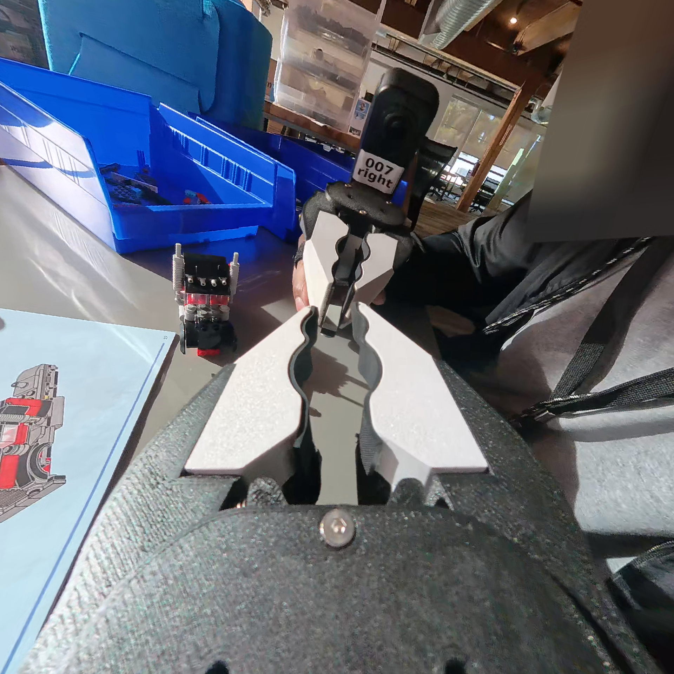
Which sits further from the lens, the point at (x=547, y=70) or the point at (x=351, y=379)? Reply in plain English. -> The point at (x=547, y=70) is the more distant one.
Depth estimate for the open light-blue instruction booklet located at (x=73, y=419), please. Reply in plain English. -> About 15.8 centimetres.
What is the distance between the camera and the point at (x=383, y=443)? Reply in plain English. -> Close to 6.9 centimetres.
